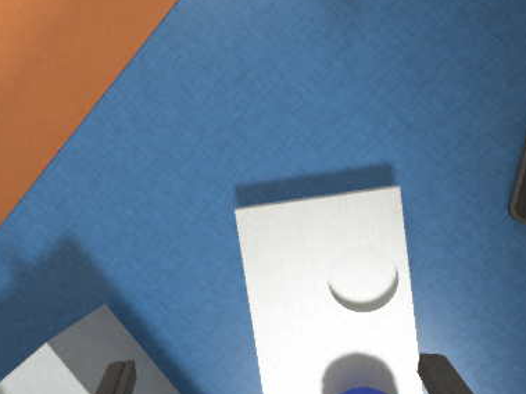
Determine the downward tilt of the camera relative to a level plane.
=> 82°
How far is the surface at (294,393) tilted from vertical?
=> 90°
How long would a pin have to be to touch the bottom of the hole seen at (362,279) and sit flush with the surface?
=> 0.8 cm
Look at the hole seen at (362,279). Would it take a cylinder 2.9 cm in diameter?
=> Yes
